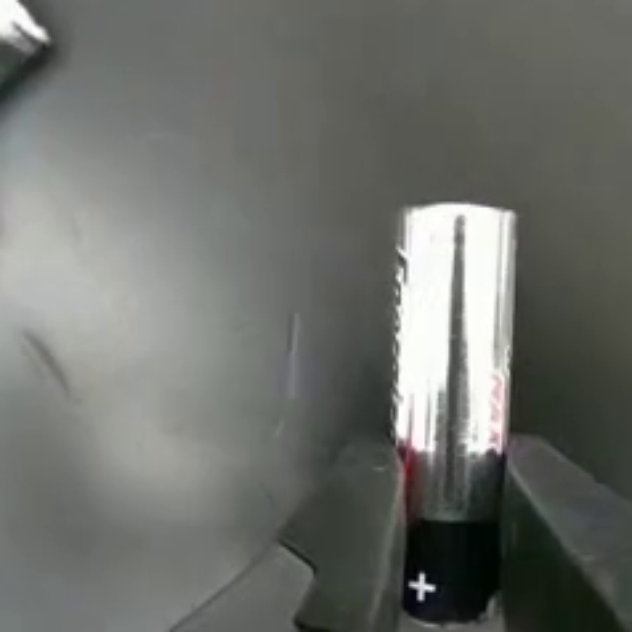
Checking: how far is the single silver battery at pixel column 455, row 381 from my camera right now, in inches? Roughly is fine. 4
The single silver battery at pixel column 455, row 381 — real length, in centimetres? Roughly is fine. 5
